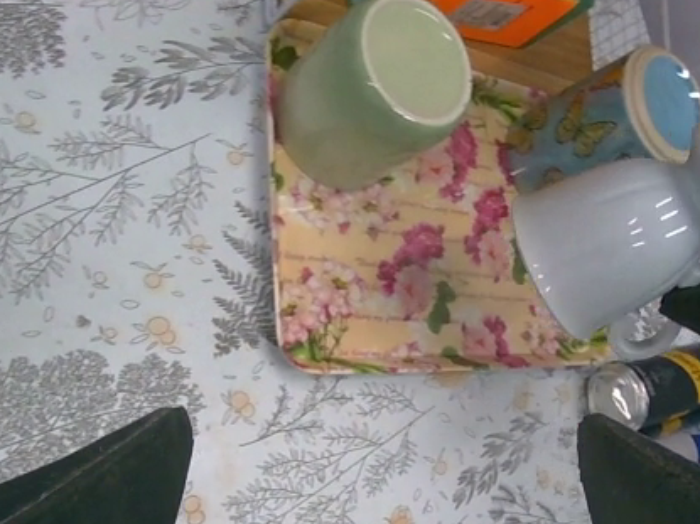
State the lateral offset of the floral tray at pixel (398, 275) with respect to the gripper tips. Use centimeters. Digits only. Count right as positive.
0.7
How far past the fingertips, in the pointing direction, is the floral tray at pixel (398, 275) in centimeters? Digits only.
23.0
